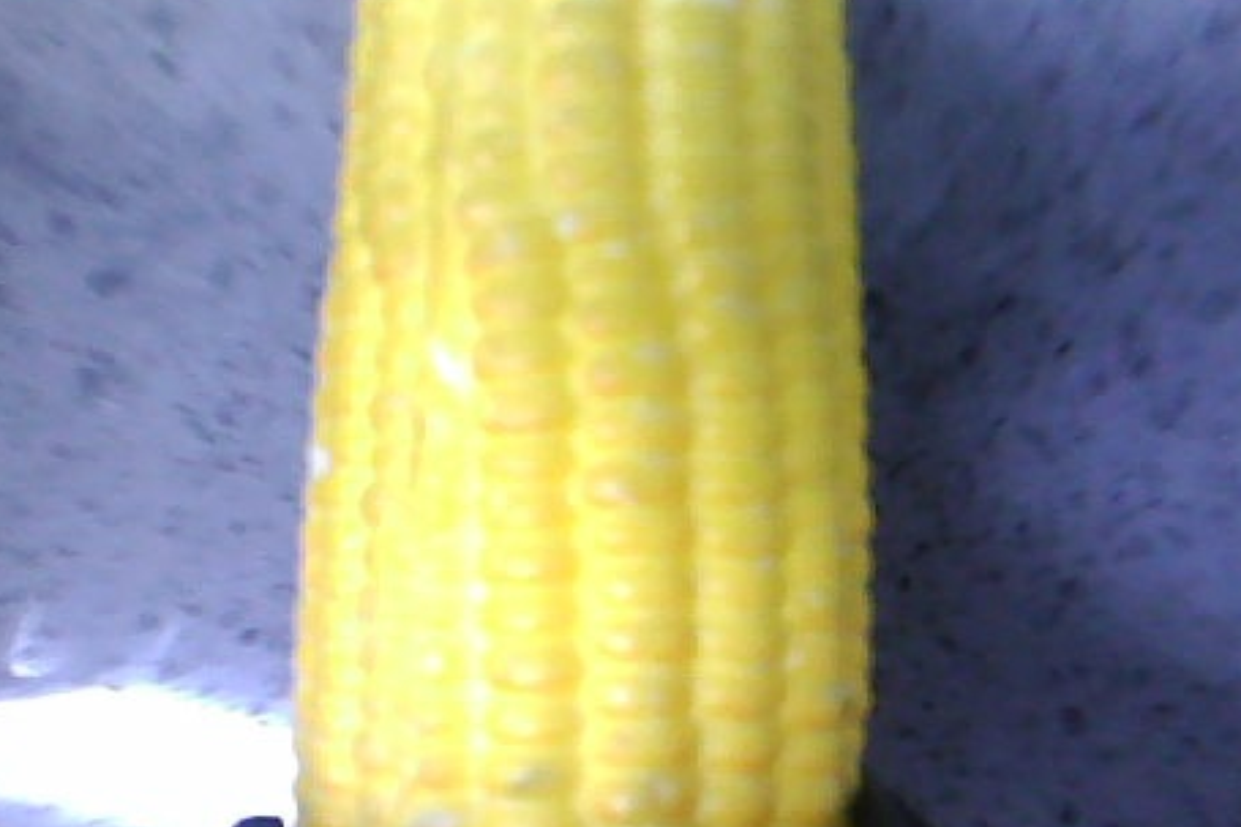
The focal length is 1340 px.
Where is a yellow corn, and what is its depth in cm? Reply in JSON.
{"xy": [585, 659], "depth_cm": 8.6}
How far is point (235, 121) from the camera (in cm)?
17.4
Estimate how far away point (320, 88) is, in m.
0.17
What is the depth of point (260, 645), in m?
0.17
